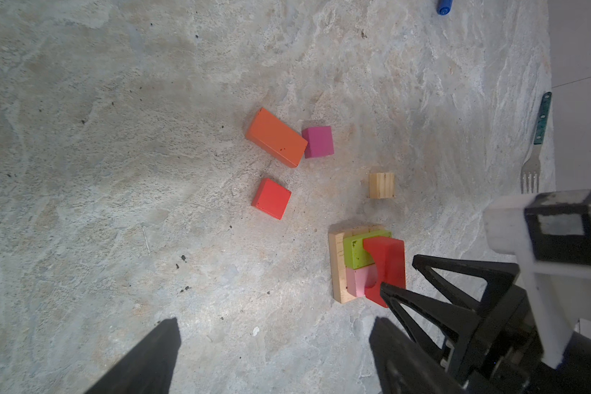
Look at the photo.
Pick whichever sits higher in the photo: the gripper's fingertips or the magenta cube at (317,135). the magenta cube at (317,135)
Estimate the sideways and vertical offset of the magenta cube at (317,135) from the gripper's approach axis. 4.9 cm right, 2.2 cm up
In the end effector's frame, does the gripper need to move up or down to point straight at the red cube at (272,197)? down
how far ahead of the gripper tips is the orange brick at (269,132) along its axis 17.7 cm
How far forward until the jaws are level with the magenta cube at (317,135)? 19.7 cm
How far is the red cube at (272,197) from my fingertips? 15.3 cm
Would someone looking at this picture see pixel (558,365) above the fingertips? no
